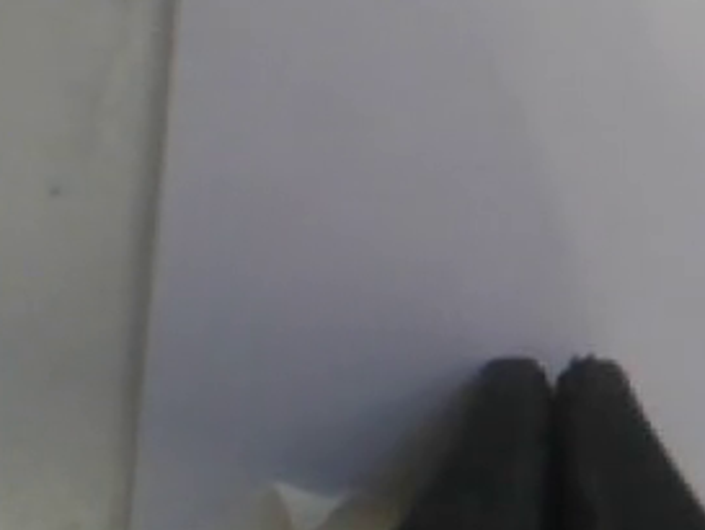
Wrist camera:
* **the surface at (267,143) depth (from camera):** 0.112 m
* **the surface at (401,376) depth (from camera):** 0.125 m
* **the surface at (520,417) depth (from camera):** 0.104 m
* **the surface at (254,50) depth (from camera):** 0.109 m
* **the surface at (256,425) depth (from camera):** 0.121 m
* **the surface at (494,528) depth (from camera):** 0.088 m
